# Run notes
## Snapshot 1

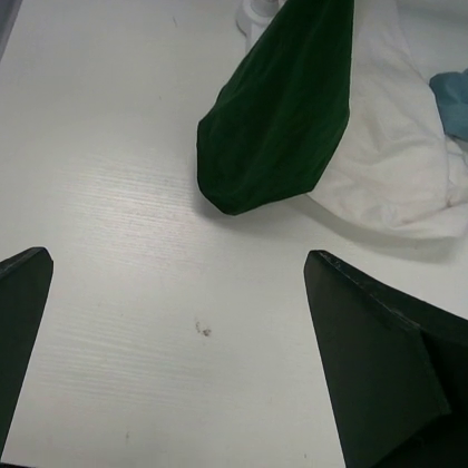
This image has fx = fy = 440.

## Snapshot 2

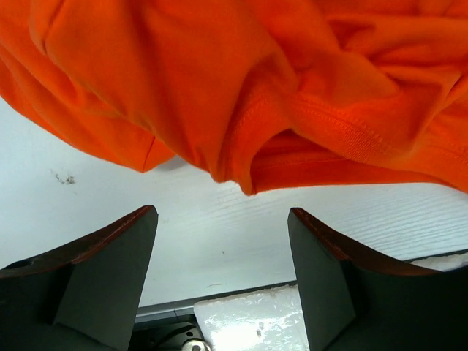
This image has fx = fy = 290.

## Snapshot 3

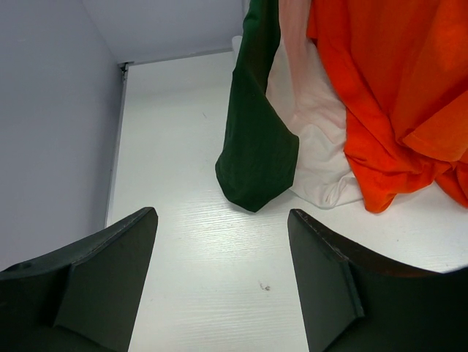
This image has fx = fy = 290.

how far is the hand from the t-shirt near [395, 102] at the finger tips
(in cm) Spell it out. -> forty-four centimetres
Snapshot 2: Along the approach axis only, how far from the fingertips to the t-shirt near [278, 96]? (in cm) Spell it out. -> four centimetres
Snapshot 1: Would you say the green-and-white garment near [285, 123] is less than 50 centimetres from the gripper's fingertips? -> yes
